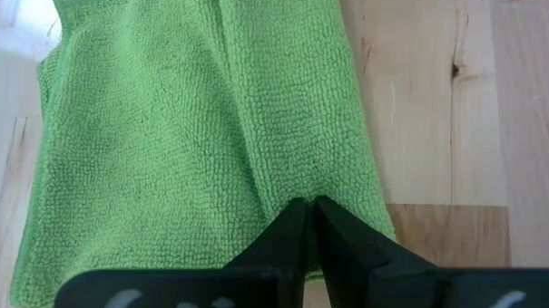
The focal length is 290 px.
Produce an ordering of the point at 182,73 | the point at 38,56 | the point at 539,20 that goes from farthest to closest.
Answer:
the point at 38,56
the point at 182,73
the point at 539,20

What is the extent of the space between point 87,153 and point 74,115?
2.1 centimetres

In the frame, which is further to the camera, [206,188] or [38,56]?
[38,56]

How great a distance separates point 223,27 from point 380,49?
66mm

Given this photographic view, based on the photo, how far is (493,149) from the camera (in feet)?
0.308

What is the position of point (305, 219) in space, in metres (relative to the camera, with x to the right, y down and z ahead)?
(0.009, 0.020, 0.087)

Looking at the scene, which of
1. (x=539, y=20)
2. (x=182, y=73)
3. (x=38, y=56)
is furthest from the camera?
(x=38, y=56)

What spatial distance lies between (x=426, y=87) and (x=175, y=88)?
0.340 ft

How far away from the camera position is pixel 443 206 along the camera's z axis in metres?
0.096

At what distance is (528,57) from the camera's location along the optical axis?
0.312 ft

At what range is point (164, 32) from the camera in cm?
14.4

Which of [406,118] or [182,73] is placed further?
[182,73]

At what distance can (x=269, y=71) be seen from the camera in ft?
0.386

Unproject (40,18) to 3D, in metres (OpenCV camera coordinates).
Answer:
(-0.150, -0.087, 0.192)

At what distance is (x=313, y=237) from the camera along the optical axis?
0.101 m

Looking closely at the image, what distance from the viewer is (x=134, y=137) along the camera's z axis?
0.465ft

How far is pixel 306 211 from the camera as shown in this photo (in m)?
0.092

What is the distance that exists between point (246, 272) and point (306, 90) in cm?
8.9

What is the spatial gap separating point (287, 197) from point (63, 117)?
12.2 cm

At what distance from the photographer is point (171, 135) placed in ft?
0.430

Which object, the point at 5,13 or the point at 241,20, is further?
the point at 5,13

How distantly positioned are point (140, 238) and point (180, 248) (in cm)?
2.1

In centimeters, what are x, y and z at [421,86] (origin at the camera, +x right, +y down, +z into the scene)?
(5.4, -2.5, 10.6)
